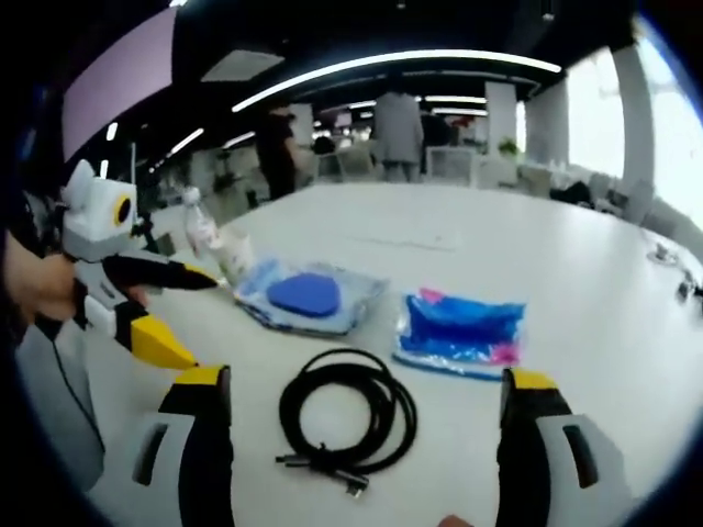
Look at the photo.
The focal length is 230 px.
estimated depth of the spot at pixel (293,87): 146 inches
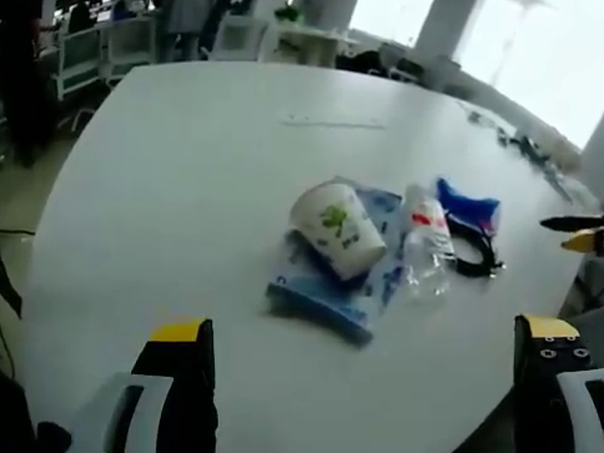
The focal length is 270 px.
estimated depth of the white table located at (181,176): 14 inches
